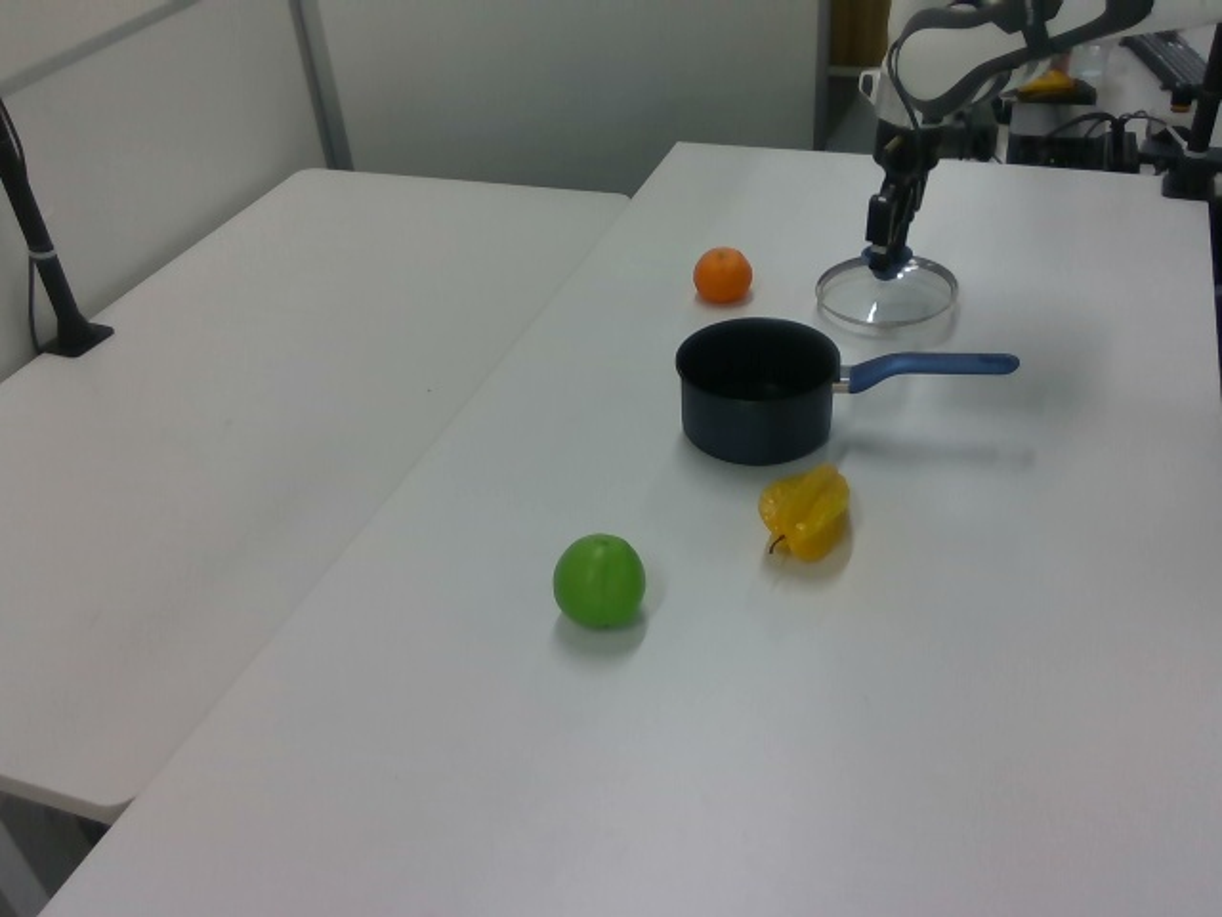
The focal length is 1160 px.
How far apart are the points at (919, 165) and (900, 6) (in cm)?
17.3
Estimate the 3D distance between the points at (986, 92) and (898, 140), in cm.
16.4
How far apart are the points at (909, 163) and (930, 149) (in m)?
0.026
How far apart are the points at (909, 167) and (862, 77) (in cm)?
12.8
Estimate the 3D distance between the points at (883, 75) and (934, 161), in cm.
11.4
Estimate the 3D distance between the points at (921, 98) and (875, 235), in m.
0.226
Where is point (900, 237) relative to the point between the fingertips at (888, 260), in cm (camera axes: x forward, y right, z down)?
0.8, 1.6, -2.9
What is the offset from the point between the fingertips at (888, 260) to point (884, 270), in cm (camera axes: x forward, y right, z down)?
-2.9, -1.1, 1.6
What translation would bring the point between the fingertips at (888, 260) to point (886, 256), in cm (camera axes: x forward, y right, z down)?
-3.9, -1.2, 0.2
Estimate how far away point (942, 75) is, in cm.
111.3
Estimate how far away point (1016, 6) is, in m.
1.050
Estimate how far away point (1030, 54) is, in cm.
105.8
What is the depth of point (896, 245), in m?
1.430
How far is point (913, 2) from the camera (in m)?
1.203
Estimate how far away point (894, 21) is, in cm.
123.0
